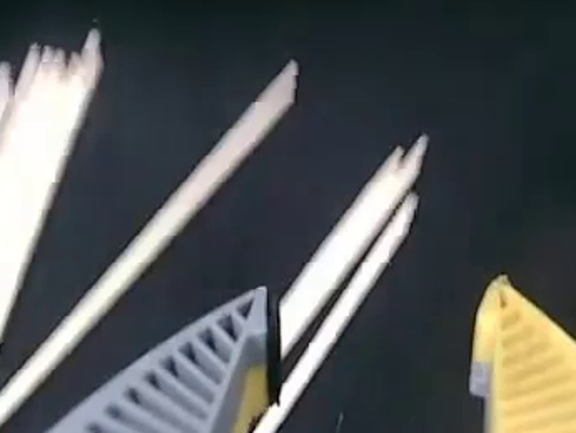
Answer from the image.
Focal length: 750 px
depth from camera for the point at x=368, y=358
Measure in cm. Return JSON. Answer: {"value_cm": 30.4}
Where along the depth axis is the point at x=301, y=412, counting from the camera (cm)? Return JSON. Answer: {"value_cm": 30.3}
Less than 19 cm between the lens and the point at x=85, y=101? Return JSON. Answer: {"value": false}
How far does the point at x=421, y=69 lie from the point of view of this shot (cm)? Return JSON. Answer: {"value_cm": 32.6}
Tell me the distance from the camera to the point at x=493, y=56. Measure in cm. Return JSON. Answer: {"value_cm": 32.3}
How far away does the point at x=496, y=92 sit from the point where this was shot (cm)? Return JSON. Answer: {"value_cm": 32.0}
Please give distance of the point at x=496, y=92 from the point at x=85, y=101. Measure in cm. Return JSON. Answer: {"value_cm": 18.1}
